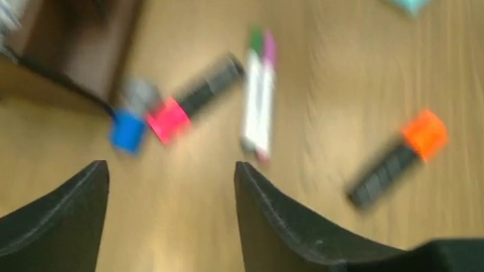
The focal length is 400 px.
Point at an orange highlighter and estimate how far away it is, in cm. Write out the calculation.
Pixel: (425, 133)
Edge pixels: (354, 205), (439, 120)
Span in the image = sqrt((439 - 354)^2 + (205 - 120)^2) = 120 px
Actual span ≈ 11.1 cm
Distance from the camera = focal length * actual span / span in the image = 400 * 11.1 / 120 = 37.0 cm
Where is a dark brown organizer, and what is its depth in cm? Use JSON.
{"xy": [69, 45], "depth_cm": 35.2}
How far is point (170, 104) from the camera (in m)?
0.371
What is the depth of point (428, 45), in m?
0.390
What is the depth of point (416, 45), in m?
0.390
